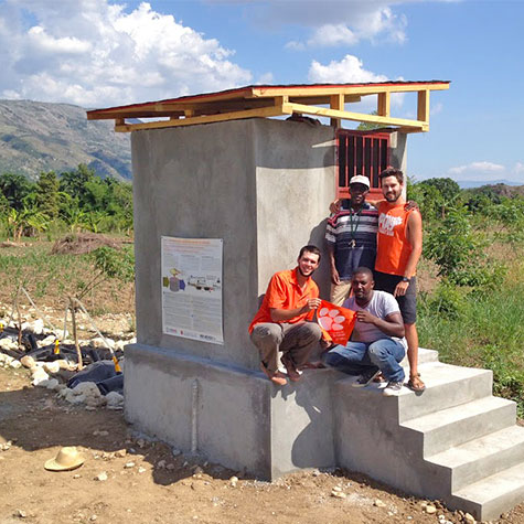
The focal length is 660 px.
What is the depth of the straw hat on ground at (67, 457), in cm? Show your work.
Opposite edges: (44, 463), (85, 459)
Actual size ≈ 33.3 cm
Apparent size = √((85 - 44)² + (463 - 459)²) = 41 px
Distance = focal length · actual size / apparent size = 660 · 33.3 / 41 = 536.0 cm
